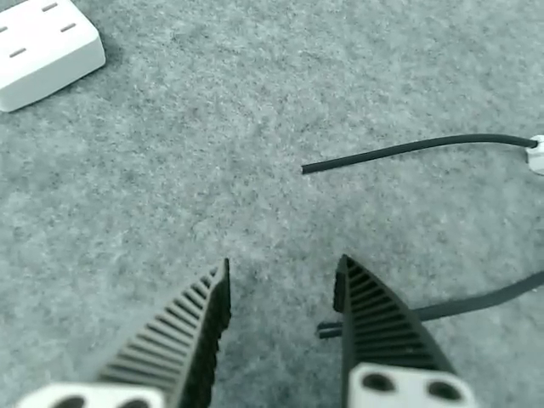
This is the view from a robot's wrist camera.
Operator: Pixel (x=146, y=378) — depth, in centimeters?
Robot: 7.6 cm
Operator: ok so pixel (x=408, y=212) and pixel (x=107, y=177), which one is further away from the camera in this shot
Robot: Pixel (x=408, y=212)
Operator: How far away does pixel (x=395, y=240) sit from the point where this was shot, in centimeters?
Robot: 17.7 cm
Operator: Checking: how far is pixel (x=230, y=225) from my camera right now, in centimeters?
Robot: 16.2 cm
